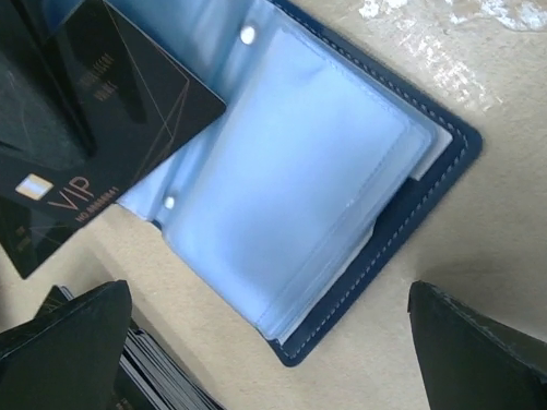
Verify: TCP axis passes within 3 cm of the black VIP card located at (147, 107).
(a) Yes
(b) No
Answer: b
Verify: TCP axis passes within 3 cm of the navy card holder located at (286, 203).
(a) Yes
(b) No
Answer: a
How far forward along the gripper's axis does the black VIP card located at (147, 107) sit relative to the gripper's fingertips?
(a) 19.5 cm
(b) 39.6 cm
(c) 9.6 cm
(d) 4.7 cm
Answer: d
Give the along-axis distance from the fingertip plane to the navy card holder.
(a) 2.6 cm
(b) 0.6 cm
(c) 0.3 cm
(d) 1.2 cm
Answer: a
